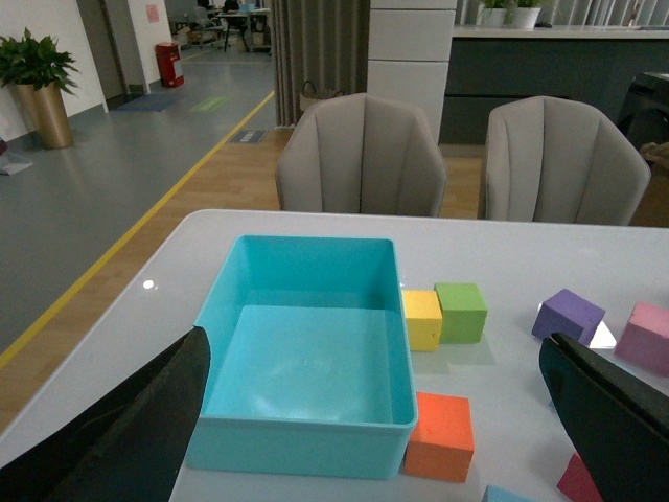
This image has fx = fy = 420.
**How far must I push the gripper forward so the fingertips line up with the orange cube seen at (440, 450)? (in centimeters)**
17.2

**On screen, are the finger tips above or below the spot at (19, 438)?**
above

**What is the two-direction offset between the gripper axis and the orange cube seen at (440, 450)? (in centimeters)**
right by 9.3; down by 28.6

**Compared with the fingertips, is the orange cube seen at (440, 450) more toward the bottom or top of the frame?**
bottom

